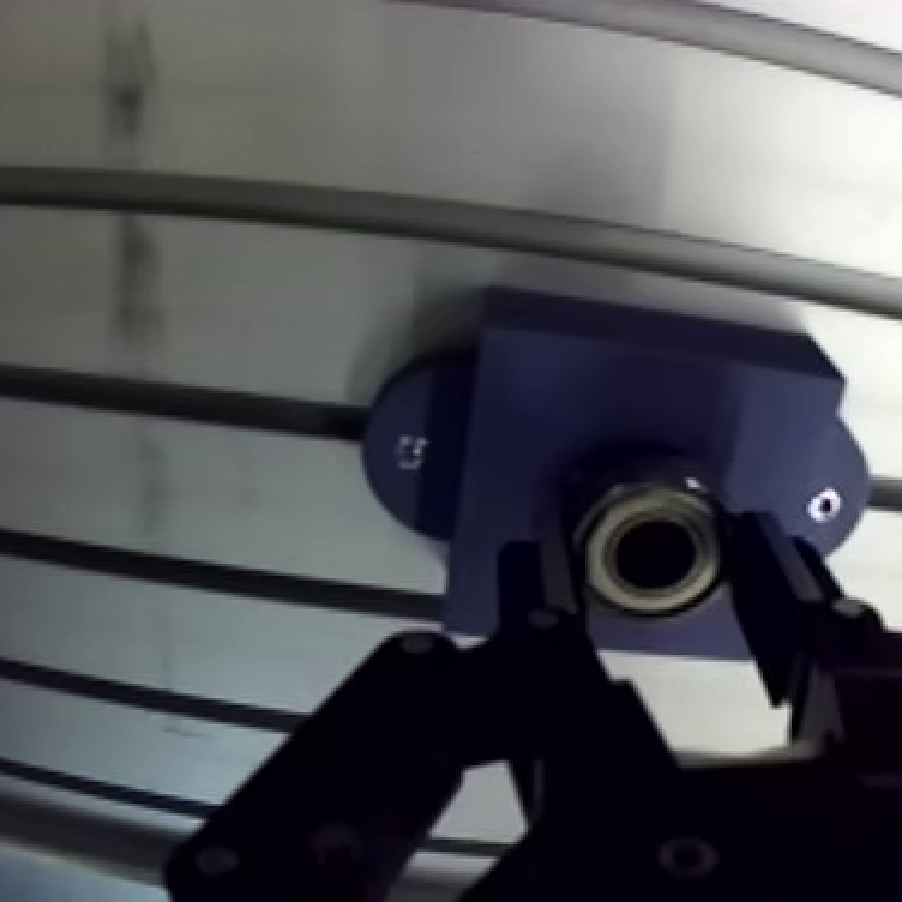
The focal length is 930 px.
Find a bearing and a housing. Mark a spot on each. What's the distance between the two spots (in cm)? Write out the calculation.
Bearing: pixel (653, 545), depth ≈ 18.0 cm
Housing: pixel (646, 409), depth ≈ 18.2 cm
Gap in the image plane ≈ 2.7 cm
Depth gap = 18.2 - 18.0 = 0.2 cm
Straight-line distance = √(gap in the image plane² + depth gap²) = √(2.7² + 0.2²) = 2.7 cm
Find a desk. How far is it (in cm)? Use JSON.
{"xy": [202, 145], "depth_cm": 17.9}
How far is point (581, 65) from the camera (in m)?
0.172
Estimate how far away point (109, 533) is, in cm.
22.7
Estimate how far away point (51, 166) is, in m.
0.180
